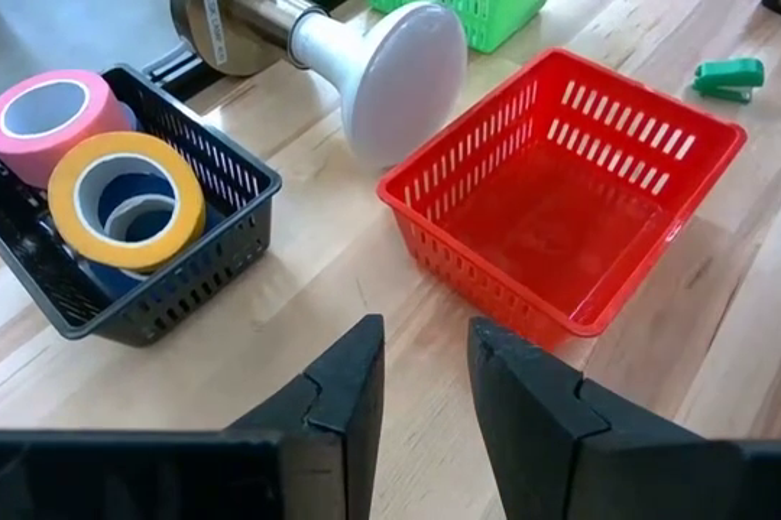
What distance is the red basket at (551, 189) from the robot's fingertips? 212 millimetres
How far are the tips of the gripper jaws from the black basket at (217, 152)? 191 millimetres
